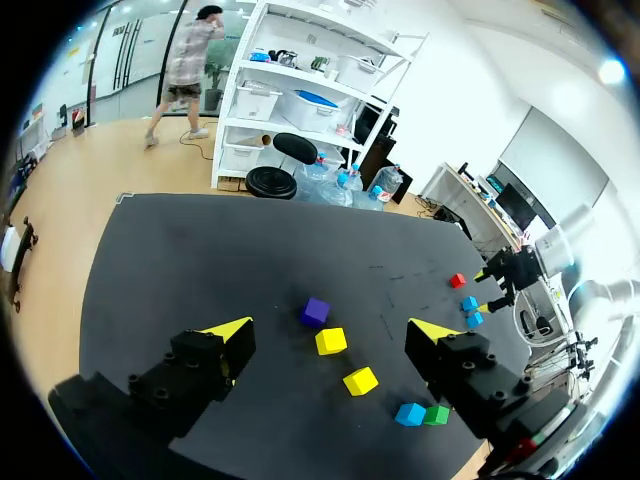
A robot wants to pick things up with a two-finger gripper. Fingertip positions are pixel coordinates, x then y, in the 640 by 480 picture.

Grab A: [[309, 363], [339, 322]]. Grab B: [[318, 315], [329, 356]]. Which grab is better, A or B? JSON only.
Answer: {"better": "A", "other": "blocked"}

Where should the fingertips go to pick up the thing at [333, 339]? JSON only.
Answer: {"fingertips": [[302, 349], [351, 338]]}

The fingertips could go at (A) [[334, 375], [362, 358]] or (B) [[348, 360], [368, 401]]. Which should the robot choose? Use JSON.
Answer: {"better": "B", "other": "slips"}

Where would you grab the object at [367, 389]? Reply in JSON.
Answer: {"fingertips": [[346, 366], [369, 396]]}

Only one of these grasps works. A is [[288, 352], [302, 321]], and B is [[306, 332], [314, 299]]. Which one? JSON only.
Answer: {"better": "B", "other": "finger_hits_object"}

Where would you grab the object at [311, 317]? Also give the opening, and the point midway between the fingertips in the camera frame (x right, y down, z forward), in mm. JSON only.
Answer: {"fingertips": [[294, 308], [328, 323]], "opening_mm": 53, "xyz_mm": [-26, 102, 289]}

